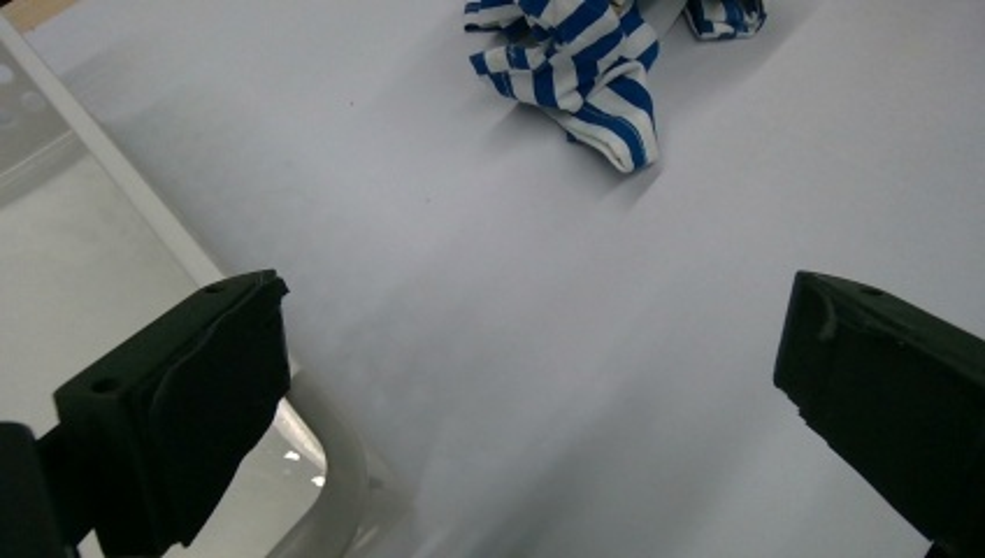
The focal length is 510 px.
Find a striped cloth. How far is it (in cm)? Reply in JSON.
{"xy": [577, 59], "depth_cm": 19.0}
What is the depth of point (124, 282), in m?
0.217
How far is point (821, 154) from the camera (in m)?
0.201
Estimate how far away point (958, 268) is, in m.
0.174
